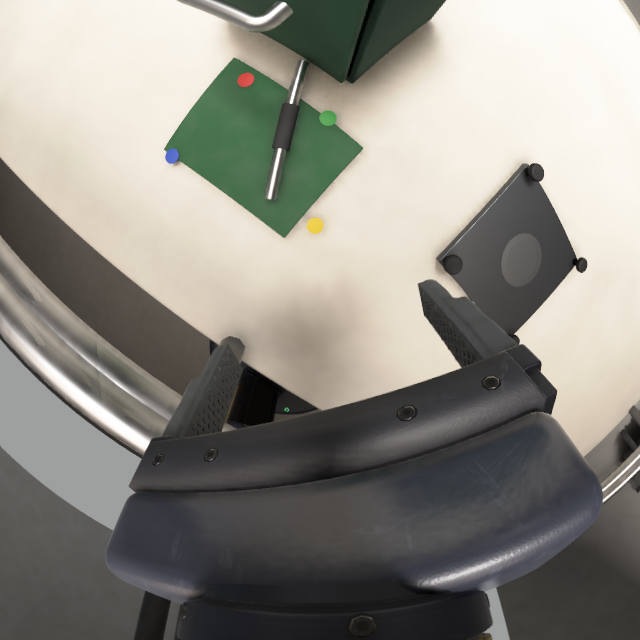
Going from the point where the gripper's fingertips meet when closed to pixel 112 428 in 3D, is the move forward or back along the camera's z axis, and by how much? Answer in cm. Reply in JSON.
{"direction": "forward", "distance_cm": 5.2}

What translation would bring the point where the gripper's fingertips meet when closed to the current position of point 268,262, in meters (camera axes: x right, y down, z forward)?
(-0.074, -0.086, 0.232)

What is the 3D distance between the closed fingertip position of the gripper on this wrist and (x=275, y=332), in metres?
0.292

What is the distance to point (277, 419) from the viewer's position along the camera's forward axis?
155.9 centimetres

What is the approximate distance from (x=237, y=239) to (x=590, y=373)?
89.0 cm

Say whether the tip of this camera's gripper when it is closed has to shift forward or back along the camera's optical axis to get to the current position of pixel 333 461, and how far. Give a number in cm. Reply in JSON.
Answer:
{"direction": "back", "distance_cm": 10.3}

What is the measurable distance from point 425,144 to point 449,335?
0.324 metres

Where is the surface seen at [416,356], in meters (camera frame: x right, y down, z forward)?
(0.164, 0.062, 0.462)

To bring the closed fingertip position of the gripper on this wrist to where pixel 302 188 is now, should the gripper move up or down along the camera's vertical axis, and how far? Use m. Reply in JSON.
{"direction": "up", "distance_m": 0.173}

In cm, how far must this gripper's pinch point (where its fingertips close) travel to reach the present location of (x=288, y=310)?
27.1

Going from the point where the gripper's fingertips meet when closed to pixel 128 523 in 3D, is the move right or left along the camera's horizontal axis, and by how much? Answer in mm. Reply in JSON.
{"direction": "left", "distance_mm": 51}

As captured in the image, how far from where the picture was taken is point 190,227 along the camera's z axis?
14.21 inches

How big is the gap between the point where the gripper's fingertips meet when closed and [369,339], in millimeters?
301

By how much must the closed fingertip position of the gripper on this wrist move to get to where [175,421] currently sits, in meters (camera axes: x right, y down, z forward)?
(-0.064, 0.038, -0.051)

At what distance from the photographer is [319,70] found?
267 mm

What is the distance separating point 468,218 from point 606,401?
88.3 centimetres

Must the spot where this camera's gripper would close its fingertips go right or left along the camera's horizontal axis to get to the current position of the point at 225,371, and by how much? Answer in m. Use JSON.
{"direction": "left", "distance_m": 0.053}

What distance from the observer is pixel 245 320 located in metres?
0.429

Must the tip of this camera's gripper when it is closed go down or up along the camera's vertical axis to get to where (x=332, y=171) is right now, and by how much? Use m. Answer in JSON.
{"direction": "up", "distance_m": 0.193}

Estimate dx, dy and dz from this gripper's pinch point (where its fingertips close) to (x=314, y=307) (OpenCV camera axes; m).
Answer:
(-0.010, -0.024, 0.264)
